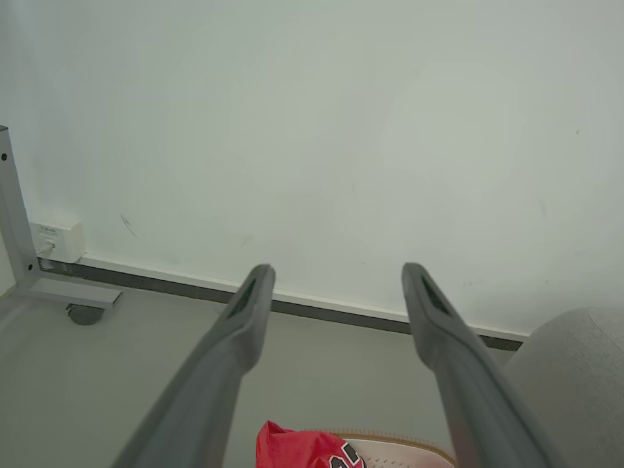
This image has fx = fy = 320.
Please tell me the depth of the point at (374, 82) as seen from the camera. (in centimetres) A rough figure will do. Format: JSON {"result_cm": 58}
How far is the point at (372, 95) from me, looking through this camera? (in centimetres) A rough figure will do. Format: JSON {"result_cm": 59}
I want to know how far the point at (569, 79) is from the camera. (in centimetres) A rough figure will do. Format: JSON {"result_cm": 56}
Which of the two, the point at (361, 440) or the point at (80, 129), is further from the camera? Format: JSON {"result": "point at (80, 129)"}
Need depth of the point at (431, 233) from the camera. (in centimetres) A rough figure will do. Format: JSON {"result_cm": 71}
